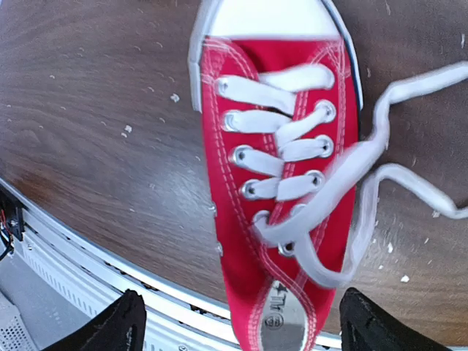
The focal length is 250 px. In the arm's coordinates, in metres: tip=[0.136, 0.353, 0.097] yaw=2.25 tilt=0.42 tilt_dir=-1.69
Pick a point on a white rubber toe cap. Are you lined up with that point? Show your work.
White rubber toe cap: at (239, 18)
Where the gripper would land: (254, 282)
Gap right in the picture ≈ -0.007 m
Gap up in the picture ≈ 0.129 m
Picture right, in the arm's axes = (cos(yaw), sin(yaw)) = (cos(2.25), sin(2.25)) = (-0.628, 0.778)
Picture up, in the arm's axes = (-sin(yaw), cos(yaw)) = (-0.778, -0.628)
Move = gap right × picture right + gap up × picture up = -0.007 × (-0.628, 0.778) + 0.129 × (-0.778, -0.628) = (-0.096, -0.086) m
Target = tip + move = (0.136, 0.353) + (-0.096, -0.086) = (0.040, 0.267) m
Distance to move = √((-0.096)² + (-0.086)²) = 0.129 m
Lined up (within 0.02 m)? 0.129 ≥ 0.02, so no
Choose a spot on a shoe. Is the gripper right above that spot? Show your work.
Shoe: at (276, 94)
Where the gripper would land: (254, 282)
Gap right in the picture ≈ 0.009 m
Gap up in the picture ≈ 0.088 m
Picture right, in the arm's axes = (cos(yaw), sin(yaw)) = (cos(2.25), sin(2.25)) = (-0.628, 0.778)
Picture up, in the arm's axes = (-sin(yaw), cos(yaw)) = (-0.778, -0.628)
Move = gap right × picture right + gap up × picture up = 0.009 × (-0.628, 0.778) + 0.088 × (-0.778, -0.628) = (-0.074, -0.048) m
Target = tip + move = (0.136, 0.353) + (-0.074, -0.048) = (0.062, 0.305) m
Distance to move = √((-0.074)² + (-0.048)²) = 0.088 m
Lined up (within 0.02 m)? 0.088 ≥ 0.02, so no
